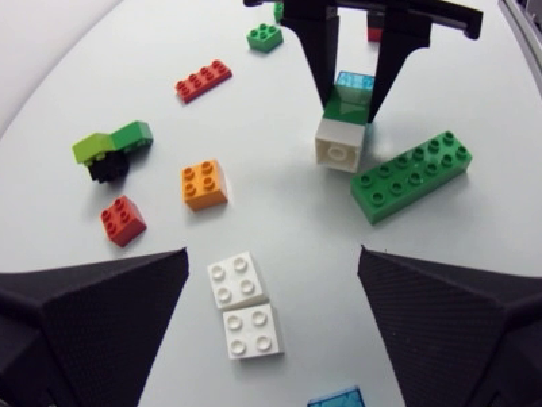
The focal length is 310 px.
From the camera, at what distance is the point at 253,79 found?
1.031 feet

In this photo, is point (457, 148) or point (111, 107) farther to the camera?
point (111, 107)

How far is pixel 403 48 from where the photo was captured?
0.511ft

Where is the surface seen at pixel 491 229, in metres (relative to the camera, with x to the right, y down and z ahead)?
(0.162, 0.023, 0.184)

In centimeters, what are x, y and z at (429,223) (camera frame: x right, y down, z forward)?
(11.3, 1.6, 20.0)

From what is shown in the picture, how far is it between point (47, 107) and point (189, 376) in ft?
1.672

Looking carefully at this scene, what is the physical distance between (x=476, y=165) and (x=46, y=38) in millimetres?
823

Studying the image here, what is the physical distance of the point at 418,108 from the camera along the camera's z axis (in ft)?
0.813

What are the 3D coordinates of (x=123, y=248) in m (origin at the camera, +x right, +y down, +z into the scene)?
(-0.129, 0.041, 0.247)

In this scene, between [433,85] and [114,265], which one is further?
[433,85]

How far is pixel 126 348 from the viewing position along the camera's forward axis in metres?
0.064

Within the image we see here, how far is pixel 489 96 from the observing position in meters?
0.236

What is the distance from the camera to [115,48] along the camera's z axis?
46.1 centimetres

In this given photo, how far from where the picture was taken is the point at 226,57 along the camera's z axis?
0.349 m

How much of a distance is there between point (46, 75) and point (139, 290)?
0.740 meters

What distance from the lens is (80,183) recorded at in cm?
30.2

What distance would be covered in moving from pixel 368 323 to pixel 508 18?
0.447m

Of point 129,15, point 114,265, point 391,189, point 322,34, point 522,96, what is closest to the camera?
point 114,265

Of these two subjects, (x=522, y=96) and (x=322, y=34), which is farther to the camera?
(x=522, y=96)

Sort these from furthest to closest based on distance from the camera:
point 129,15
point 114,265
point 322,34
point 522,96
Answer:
1. point 129,15
2. point 522,96
3. point 322,34
4. point 114,265

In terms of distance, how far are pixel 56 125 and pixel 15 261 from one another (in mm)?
225

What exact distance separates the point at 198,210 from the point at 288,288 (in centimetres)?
9.9

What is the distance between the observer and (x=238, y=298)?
18.8cm
